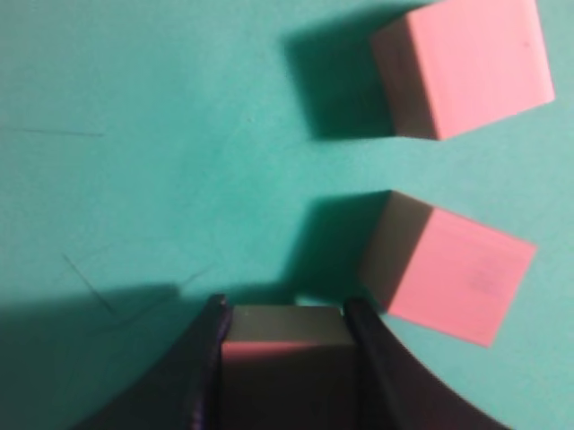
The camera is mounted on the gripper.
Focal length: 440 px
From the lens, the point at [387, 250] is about 12.5 centimetres away.
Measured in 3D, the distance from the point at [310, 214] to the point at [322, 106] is 3.3 centimetres.
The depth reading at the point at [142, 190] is 12.9 centimetres.
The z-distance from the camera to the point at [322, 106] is 12.9 centimetres.
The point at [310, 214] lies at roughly 13.5 centimetres from the camera.
